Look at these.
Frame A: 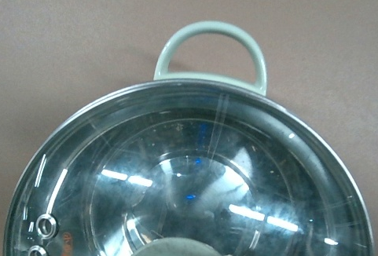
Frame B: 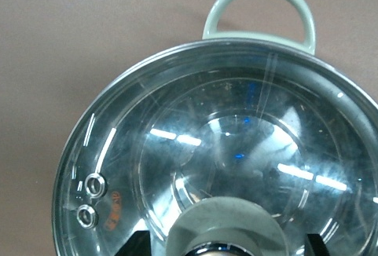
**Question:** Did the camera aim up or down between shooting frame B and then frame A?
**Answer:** up

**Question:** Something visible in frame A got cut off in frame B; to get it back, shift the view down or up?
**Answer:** up

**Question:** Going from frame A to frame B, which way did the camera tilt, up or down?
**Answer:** down

